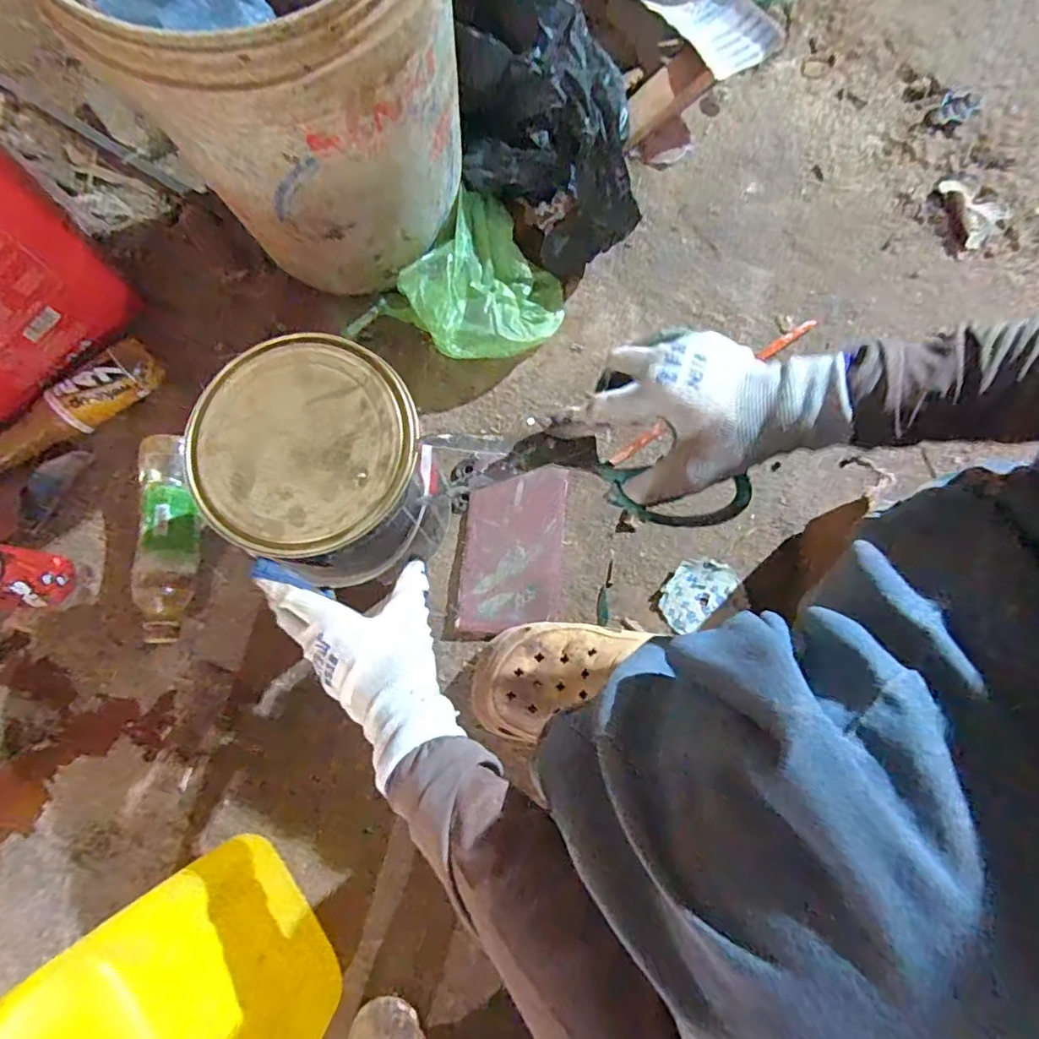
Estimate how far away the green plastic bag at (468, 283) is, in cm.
64.7
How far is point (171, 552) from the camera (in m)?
0.557
